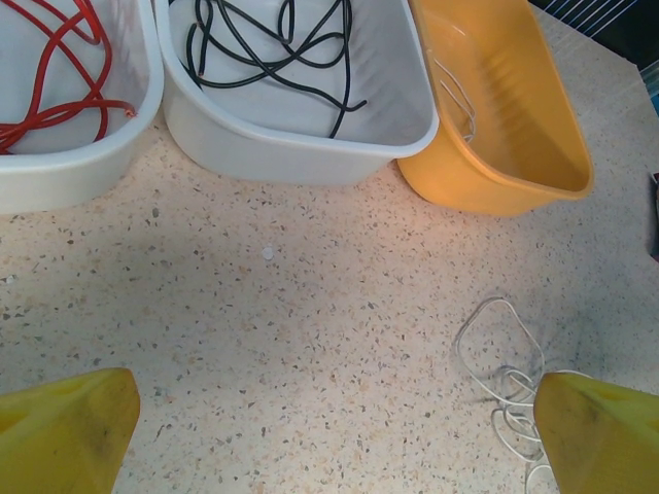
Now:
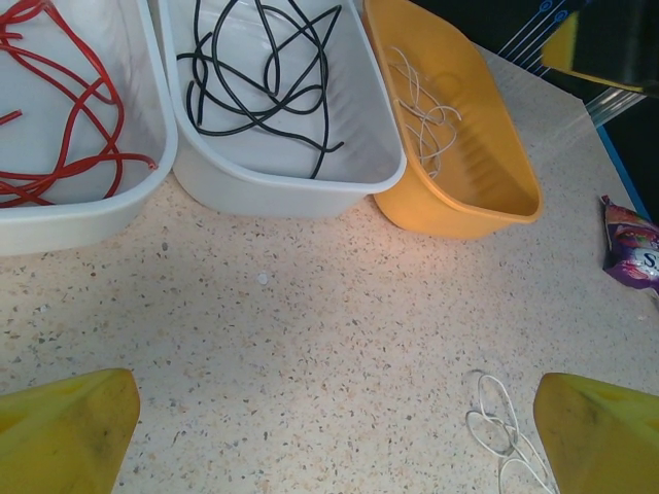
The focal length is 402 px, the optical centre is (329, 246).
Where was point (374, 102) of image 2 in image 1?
[403, 52]
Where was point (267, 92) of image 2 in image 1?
[280, 39]
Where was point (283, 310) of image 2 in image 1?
[290, 289]
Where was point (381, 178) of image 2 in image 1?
[408, 141]
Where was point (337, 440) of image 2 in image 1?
[345, 439]
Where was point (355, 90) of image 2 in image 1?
[382, 39]
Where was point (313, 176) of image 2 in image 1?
[330, 137]
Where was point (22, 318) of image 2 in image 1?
out of view
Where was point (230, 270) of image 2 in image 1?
[230, 241]
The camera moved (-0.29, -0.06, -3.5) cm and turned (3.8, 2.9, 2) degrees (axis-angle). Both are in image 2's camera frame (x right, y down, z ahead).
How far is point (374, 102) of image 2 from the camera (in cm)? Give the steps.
Match in image 1: (403, 52)
Lens distortion: small
With the camera's turn undone = (403, 52) rotated by (-3.8, -2.9, -2) degrees = (374, 83)
Disparity in y = 83 - 102 = -19 px
Pixels from centre = 83 - 246 = -163 px
Depth = (focal length * move down - pixels from centre * move ahead) / disparity = (402 * (-0.06) - (-163) * (-3.5)) / (-19) = (-24.12 - 570.5) / (-19) = -594.62 / (-19) = 31.3 cm
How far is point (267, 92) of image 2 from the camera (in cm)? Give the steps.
Match in image 1: (280, 39)
Lens distortion: small
With the camera's turn undone = (280, 39) rotated by (-3.8, -2.9, -2) degrees = (254, 72)
Disparity in y = 72 - 92 = -20 px
Pixels from centre = 72 - 246 = -174 px
Depth = (focal length * move down - pixels from centre * move ahead) / disparity = (402 * (-0.06) - (-174) * (-3.5)) / (-20) = (-24.12 - 609) / (-20) = -633.12 / (-20) = 31.7 cm
